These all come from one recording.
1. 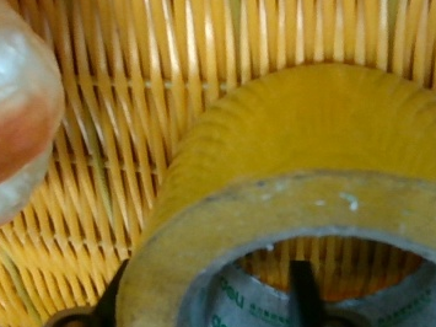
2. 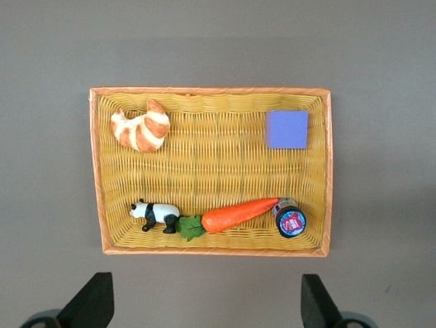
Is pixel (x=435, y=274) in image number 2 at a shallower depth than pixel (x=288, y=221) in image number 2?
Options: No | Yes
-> No
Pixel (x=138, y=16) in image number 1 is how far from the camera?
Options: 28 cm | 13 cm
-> 13 cm
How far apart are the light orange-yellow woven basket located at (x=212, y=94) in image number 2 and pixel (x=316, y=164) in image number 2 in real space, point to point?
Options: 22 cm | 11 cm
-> 22 cm
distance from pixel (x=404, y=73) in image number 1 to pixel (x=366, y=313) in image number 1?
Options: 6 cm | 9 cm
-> 9 cm
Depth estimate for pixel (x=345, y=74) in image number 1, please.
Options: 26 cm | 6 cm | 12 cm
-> 12 cm
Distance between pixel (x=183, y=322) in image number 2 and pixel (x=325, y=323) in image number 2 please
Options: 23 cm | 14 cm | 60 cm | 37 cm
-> 60 cm
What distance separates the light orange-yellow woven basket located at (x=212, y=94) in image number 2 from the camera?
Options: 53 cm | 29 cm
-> 53 cm
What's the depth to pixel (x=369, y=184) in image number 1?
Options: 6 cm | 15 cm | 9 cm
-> 9 cm
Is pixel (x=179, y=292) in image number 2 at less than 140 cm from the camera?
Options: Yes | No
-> Yes
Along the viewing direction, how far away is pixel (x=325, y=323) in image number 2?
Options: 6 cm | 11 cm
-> 11 cm
